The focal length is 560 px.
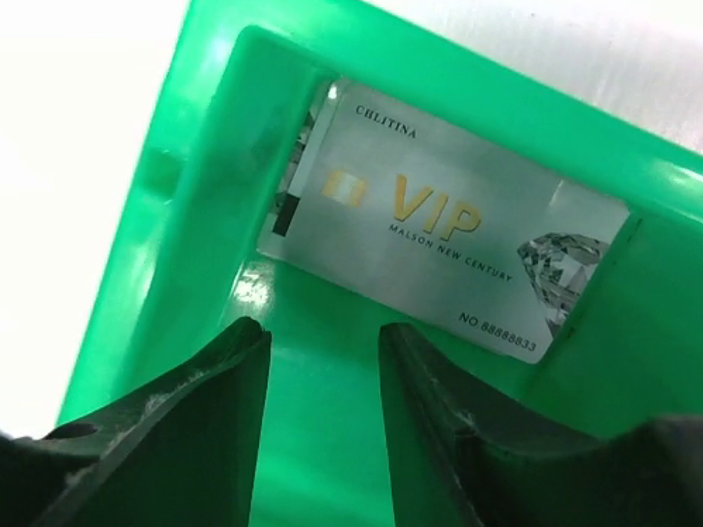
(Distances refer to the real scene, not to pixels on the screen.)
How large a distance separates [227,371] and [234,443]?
0.014 m

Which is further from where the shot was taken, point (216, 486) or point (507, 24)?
point (507, 24)

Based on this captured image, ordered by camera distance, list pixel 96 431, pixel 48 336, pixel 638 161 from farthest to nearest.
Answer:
pixel 48 336 → pixel 638 161 → pixel 96 431

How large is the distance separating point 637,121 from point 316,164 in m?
0.091

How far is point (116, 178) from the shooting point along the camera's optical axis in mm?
167

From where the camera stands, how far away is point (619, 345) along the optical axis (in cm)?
16.6

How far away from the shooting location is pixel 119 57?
157 mm

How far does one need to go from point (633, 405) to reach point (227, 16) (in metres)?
0.153

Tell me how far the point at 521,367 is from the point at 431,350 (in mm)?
75

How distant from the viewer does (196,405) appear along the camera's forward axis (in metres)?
0.084

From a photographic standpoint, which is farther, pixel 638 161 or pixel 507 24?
pixel 507 24

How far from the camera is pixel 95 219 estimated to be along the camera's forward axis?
0.561 ft

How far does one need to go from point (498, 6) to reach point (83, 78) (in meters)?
0.120

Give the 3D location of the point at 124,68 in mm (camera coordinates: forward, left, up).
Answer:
(158, 66, 57)

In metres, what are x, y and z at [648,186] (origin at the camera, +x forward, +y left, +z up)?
(0.095, -0.051, 0.013)

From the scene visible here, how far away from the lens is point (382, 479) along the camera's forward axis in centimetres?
19.1

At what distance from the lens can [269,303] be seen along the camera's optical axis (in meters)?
0.174

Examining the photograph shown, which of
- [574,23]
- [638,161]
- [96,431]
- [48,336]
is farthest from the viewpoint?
[48,336]

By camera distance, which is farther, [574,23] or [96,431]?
[574,23]

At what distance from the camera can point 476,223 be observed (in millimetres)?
163

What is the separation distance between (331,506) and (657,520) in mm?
180

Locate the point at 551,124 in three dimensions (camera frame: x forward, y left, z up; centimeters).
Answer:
(9.3, -3.3, 2.3)

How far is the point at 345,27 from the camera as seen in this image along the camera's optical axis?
0.288 feet
